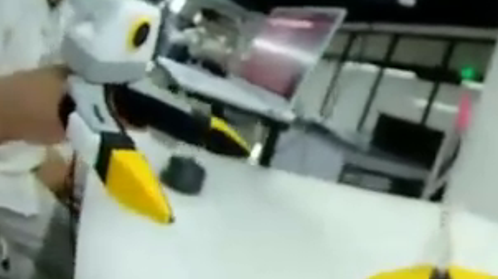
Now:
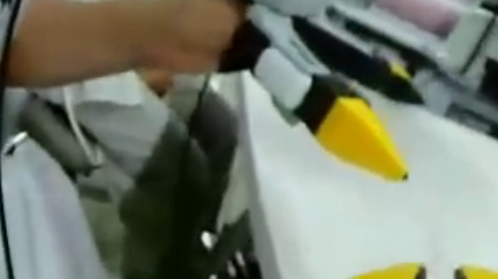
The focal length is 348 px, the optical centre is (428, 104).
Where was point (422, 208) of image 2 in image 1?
[242, 264]
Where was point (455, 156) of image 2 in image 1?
[310, 212]
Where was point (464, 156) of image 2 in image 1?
[322, 211]
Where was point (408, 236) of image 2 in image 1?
out of view
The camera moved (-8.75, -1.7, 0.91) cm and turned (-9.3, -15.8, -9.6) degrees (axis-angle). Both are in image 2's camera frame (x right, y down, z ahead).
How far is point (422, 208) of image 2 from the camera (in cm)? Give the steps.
Same point in image 1: (242, 264)
Lens distortion: too large to triangulate
Depth: about 25.9 cm
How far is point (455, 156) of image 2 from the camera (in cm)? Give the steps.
Same point in image 1: (310, 212)
Lens distortion: too large to triangulate
Depth: about 47.6 cm
